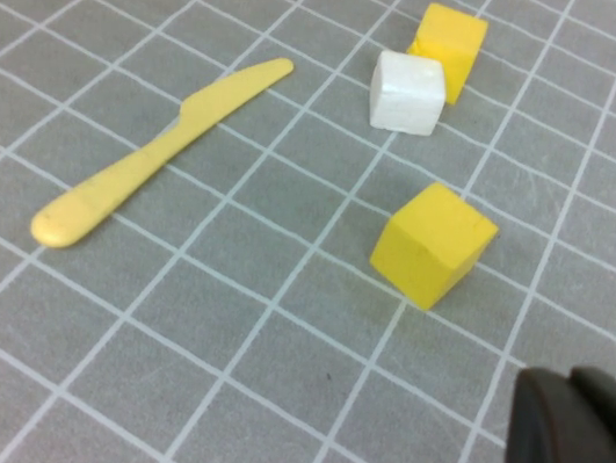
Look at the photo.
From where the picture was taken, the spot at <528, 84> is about 435mm away.
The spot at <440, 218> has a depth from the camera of 308mm.
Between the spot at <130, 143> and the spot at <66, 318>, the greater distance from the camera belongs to the spot at <130, 143>.
